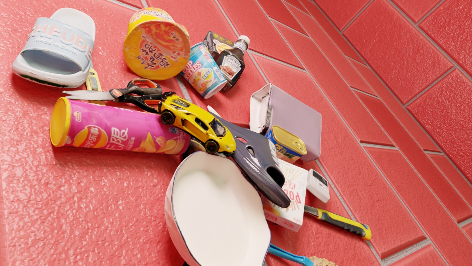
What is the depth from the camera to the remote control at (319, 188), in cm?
83.3
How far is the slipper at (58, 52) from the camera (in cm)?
59.1
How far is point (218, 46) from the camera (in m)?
0.99
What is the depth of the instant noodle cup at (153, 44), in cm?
73.8
